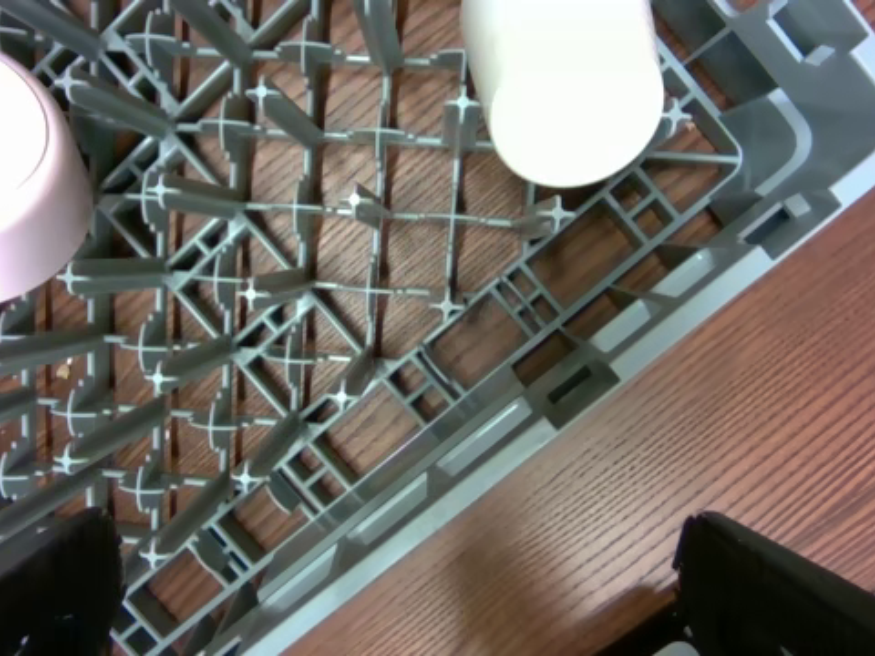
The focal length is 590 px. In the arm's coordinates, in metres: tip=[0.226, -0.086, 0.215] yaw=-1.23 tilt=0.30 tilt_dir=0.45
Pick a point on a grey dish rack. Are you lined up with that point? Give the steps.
Grey dish rack: at (792, 102)
Spot straight below the gripper: (416, 342)
Offset right in the picture ≈ 0.150 m
Offset up in the picture ≈ 0.106 m
Picture right, in the arm's axes = (cos(yaw), sin(yaw)) = (cos(-1.23), sin(-1.23)) = (0.334, -0.942)
Picture up, in the arm's axes = (-sin(yaw), cos(yaw)) = (0.942, 0.334)
Move = offset right · picture right + offset up · picture up = 0.150 · (0.334, -0.942) + 0.106 · (0.942, 0.334) = (0.150, -0.106) m
Target = tip + move = (0.226, -0.086) + (0.150, -0.106) = (0.376, -0.192) m
Distance to move = √(0.150² + (-0.106)²) = 0.184 m
Lined up (within 0.02 m)? 0.184 ≥ 0.02, so no
